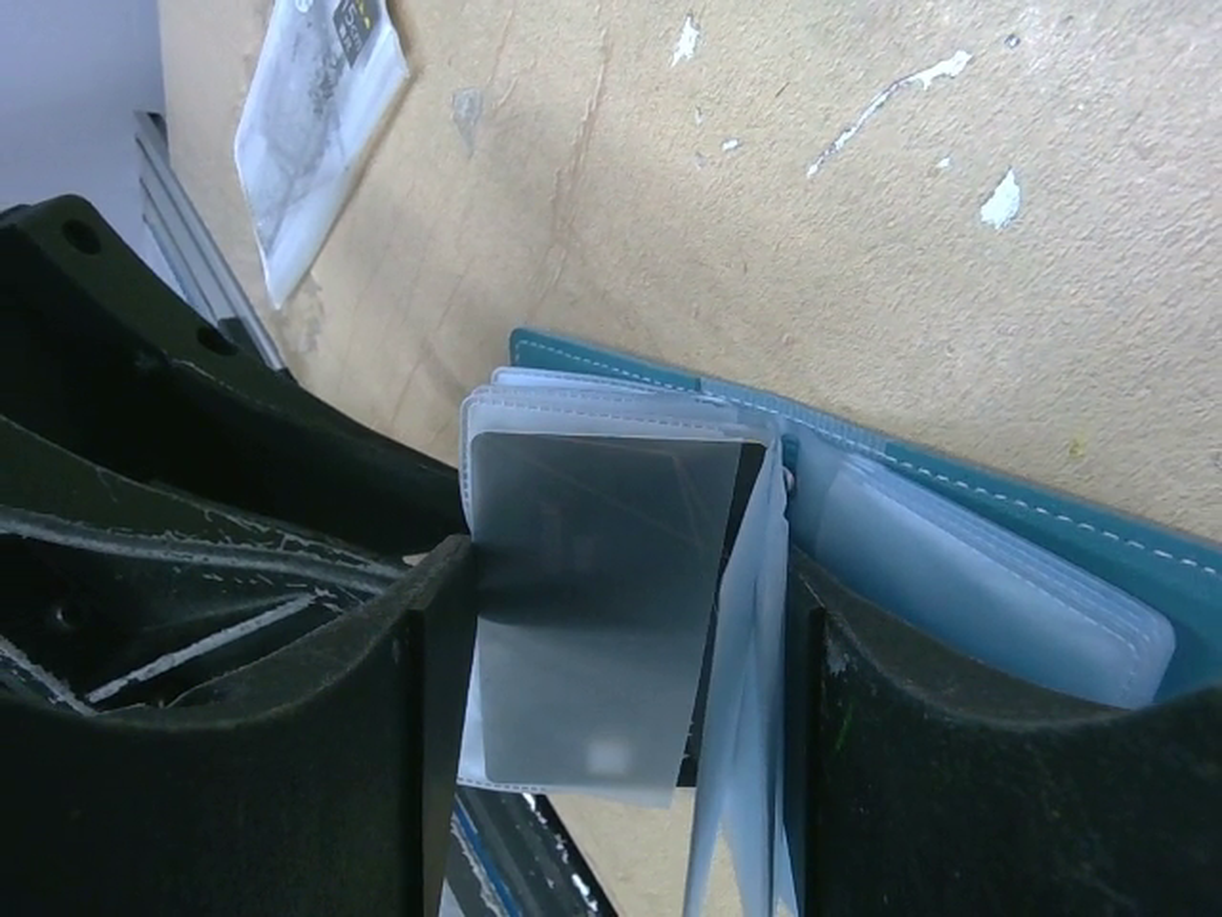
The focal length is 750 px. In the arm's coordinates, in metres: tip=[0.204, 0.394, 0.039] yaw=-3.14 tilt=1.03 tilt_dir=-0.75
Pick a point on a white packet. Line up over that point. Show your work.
White packet: at (333, 65)
Going straight down, the gripper lands at: (618, 548)
Error right in the picture ≈ -0.168 m
Error up in the picture ≈ 0.121 m
Picture right, in the arm's axes = (cos(yaw), sin(yaw)) = (cos(-3.14), sin(-3.14)) = (-1.000, -0.002)
Picture up, in the arm's axes = (-sin(yaw), cos(yaw)) = (0.002, -1.000)
Move = error right × picture right + error up × picture up = -0.168 × (-1.000, -0.002) + 0.121 × (0.002, -1.000) = (0.168, -0.121) m
New position = tip + move = (0.204, 0.394) + (0.168, -0.121) = (0.372, 0.273) m
Length of the move = √(0.168² + (-0.121)²) = 0.207 m
Lined up to begin with (within 0.02 m)? 0.207 ≥ 0.02, so no
